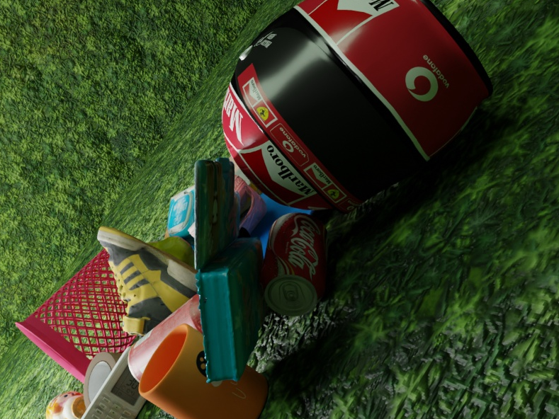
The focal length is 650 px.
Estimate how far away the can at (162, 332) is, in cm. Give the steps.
Edges: (129, 368), (199, 311)
Physical size across the view ≈ 11.2 cm
Size in pixels = √((199 − 129)² + (368 − 311)²) = 90 px
Distance from the camera = focal length × physical size / size in pixels = 650 × 11.2 / 90 = 80.9 cm
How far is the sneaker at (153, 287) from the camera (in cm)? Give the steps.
Edges: (133, 236), (133, 335)
Physical size across the view ≈ 14.3 cm
Size in pixels = 335 − 236 = 99 px
Distance from the camera = focal length × physical size / size in pixels = 650 × 14.3 / 99 = 93.9 cm
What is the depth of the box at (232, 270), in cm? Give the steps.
Edges: (225, 158), (232, 381)
Physical size across the view ≈ 21.1 cm
Size in pixels = √((232 − 225)² + (381 − 158)²) = 223 px
Distance from the camera = focal length × physical size / size in pixels = 650 × 21.1 / 223 = 61.5 cm
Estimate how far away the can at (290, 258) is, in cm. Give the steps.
Edges: (294, 212), (294, 316)
Physical size across the view ≈ 10.5 cm
Size in pixels = 316 − 212 = 104 px
Distance from the camera = focal length × physical size / size in pixels = 650 × 10.5 / 104 = 65.6 cm
